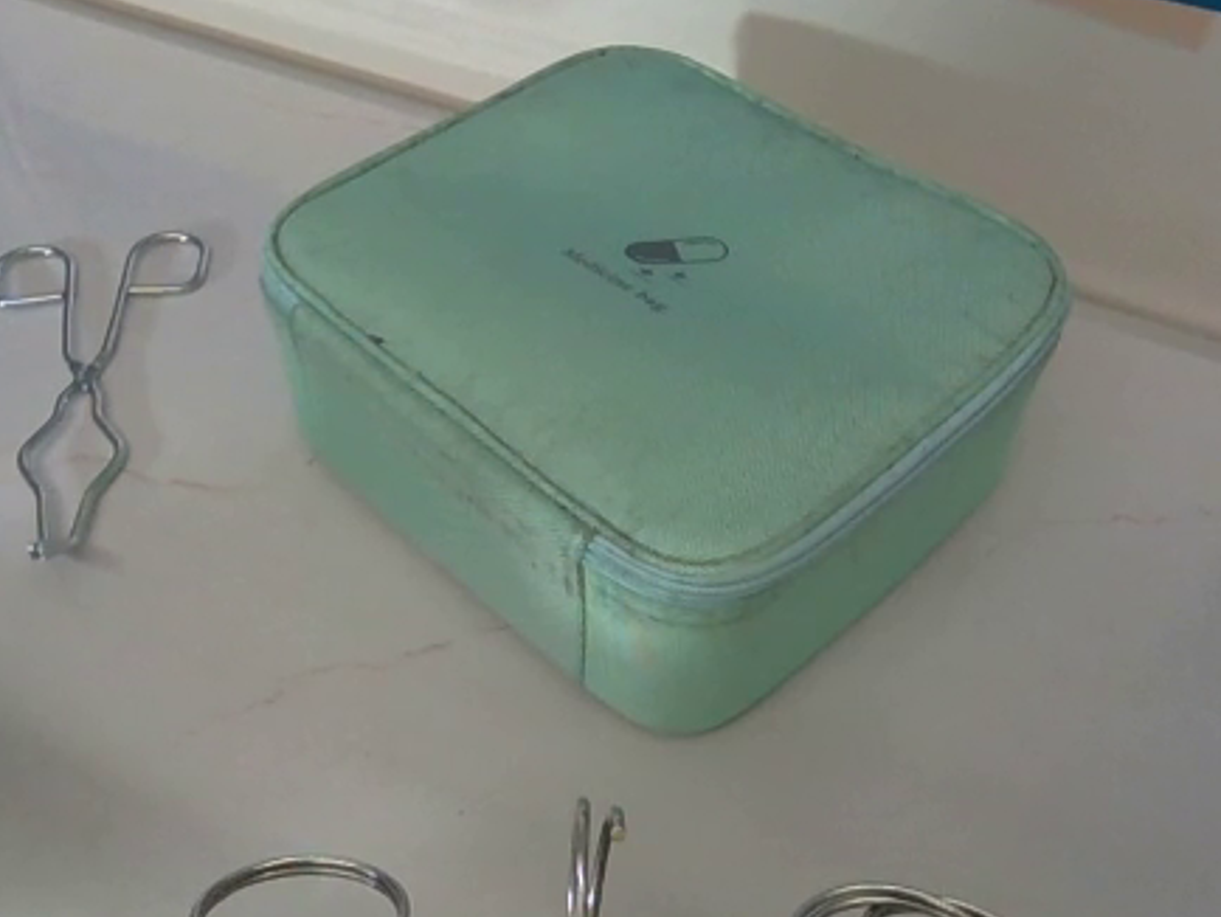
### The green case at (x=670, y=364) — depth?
The depth is 14.8in.

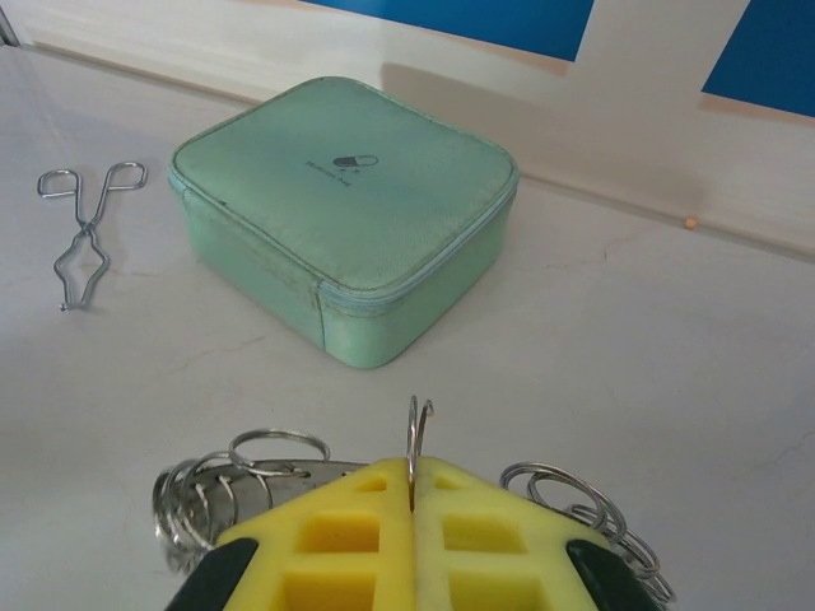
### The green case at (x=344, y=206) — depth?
The depth is 15.5in.

